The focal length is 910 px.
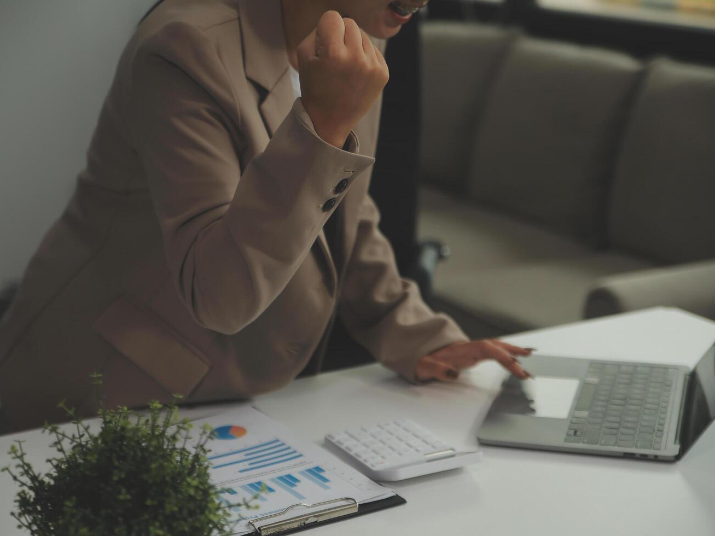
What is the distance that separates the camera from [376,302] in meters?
1.31

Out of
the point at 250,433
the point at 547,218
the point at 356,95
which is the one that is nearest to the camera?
the point at 356,95

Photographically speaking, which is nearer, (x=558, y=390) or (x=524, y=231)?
(x=558, y=390)

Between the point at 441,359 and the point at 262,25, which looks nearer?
the point at 262,25

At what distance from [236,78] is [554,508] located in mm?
556

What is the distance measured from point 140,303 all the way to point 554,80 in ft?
7.44

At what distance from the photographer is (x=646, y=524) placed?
87 centimetres

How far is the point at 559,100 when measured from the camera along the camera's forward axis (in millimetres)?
3011

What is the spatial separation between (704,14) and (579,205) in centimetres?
75

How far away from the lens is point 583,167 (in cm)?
290

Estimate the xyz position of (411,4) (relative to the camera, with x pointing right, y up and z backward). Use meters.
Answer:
(0.06, 0.29, -1.01)

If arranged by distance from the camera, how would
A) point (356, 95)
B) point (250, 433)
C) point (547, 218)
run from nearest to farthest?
1. point (356, 95)
2. point (250, 433)
3. point (547, 218)

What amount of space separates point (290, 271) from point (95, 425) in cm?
36

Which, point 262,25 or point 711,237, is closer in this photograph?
point 262,25

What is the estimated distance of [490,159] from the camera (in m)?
3.26

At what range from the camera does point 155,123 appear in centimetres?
94

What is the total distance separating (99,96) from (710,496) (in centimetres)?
221

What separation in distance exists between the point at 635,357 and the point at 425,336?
1.10ft

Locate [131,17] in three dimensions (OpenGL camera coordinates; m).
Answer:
(-0.60, 0.66, -2.40)

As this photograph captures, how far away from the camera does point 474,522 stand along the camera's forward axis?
0.87 metres

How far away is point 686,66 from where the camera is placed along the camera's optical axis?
2.73m

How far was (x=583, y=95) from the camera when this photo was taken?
2.93 m

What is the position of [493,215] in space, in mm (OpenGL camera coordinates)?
(490, 188, -3296)
